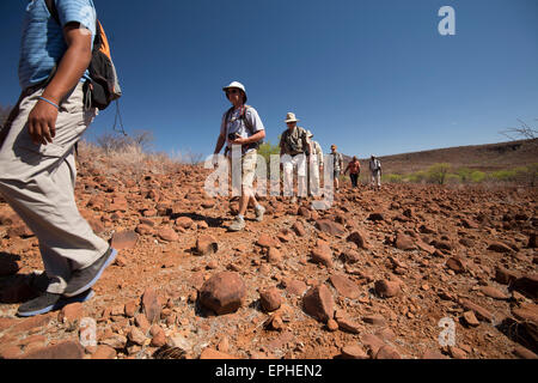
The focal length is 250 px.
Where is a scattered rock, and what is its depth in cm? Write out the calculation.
Pixel: (57, 351)
Edge pixels: (22, 357), (83, 350)
Span in pixels = √((83 - 22)² + (357 - 350)²) = 61 px
True span ≈ 23.4 cm
Distance from the camera = focal length · true span / span in pixels = 250 · 23.4 / 61 = 95.9 cm
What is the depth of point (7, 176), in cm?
105.4
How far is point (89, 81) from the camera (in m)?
1.20
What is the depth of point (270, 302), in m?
1.26
